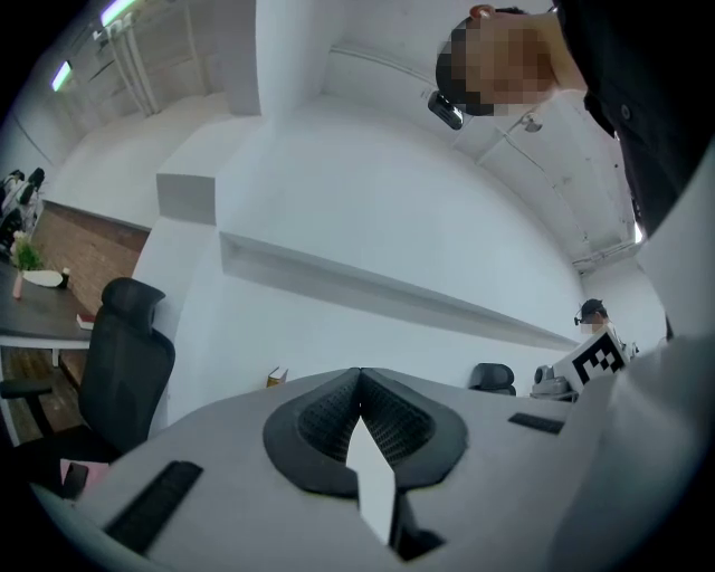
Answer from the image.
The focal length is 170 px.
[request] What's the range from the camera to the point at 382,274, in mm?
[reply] Its depth is about 721 mm.
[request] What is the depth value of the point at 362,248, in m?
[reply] Roughly 0.724 m from the viewpoint.
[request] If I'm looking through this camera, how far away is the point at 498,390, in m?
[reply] The camera is 0.773 m from the point at 498,390.
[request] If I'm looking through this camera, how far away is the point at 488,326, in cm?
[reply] The camera is 102.5 cm from the point at 488,326.
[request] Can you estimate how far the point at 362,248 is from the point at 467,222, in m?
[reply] Around 0.801 m.
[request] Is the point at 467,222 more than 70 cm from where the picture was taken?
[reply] yes
